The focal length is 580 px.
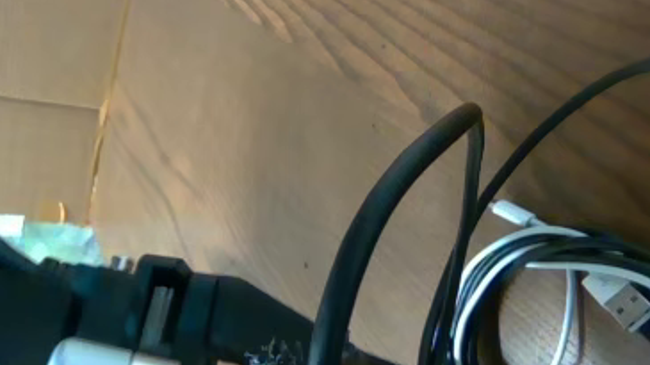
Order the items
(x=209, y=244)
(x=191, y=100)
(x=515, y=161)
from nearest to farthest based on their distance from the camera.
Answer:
(x=515, y=161) → (x=209, y=244) → (x=191, y=100)

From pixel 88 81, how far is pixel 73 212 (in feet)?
0.782

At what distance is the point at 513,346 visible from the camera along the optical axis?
0.263 meters

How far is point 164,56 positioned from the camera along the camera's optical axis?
0.700 meters

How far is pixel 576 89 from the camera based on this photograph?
248 millimetres

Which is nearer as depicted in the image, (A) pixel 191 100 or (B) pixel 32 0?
(A) pixel 191 100

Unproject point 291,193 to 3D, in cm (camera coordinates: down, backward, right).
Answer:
(0.8, -43.3, -2.6)

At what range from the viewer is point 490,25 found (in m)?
0.287

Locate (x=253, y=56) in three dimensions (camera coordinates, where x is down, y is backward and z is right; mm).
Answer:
(-109, -500, -62)

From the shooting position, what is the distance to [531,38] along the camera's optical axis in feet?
0.877

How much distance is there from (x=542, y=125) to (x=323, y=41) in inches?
7.70

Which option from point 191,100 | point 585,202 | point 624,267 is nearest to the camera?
point 624,267

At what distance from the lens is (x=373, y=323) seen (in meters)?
0.344

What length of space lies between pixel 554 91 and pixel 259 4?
0.310 m

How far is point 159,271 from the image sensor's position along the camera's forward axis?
170 millimetres

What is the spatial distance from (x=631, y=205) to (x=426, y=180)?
112 millimetres

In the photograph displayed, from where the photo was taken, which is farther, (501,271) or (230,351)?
(501,271)

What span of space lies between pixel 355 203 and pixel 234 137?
0.627ft

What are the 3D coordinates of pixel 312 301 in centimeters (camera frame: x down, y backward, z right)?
(8.3, -40.0, -0.9)

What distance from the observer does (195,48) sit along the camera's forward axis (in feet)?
2.019

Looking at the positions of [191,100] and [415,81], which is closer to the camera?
[415,81]

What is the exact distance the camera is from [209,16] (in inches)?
23.32

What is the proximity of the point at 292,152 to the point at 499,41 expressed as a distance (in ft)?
0.631
